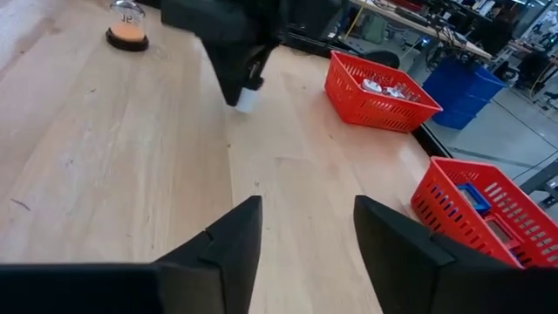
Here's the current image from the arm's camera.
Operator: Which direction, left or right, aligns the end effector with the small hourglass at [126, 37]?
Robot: The answer is left.
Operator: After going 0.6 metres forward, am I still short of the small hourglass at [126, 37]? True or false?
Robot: False.
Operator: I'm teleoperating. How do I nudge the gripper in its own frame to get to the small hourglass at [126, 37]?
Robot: Move 0.192 metres left, 0.072 metres up and 0.260 metres forward.
